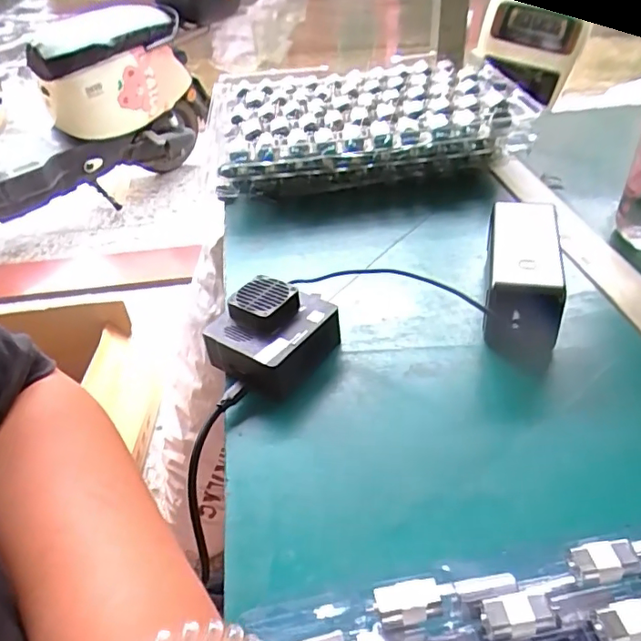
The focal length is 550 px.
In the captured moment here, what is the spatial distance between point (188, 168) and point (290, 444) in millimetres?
2560

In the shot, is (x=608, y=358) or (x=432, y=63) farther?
(x=432, y=63)

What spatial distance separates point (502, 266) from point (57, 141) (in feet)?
7.382

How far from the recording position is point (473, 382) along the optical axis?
0.369 m

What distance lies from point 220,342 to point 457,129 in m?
0.366

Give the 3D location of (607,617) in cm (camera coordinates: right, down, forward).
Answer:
(11.7, 12.1, 22.5)

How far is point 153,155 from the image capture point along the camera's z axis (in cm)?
240.4

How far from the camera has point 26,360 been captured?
0.258 metres

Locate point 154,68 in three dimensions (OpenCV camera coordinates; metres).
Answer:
(-0.651, -0.986, 2.148)

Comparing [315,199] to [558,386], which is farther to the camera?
[315,199]

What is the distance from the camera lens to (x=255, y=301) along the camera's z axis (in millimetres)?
394

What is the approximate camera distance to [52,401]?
0.846ft

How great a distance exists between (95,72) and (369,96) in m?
1.843

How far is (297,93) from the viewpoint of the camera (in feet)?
2.315

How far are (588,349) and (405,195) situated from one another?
277 millimetres

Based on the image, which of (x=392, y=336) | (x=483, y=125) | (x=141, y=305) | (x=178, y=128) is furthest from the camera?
(x=178, y=128)

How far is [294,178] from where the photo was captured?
57.9cm

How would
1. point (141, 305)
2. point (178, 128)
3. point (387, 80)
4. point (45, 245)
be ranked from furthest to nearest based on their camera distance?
point (178, 128) > point (45, 245) > point (141, 305) > point (387, 80)

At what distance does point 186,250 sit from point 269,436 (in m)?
1.697

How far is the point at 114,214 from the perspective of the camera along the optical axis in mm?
2328

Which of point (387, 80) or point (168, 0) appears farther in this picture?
point (168, 0)

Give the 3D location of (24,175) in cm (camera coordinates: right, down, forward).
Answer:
(-110.4, -54.1, 204.1)

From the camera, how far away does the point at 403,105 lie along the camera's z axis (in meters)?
0.660
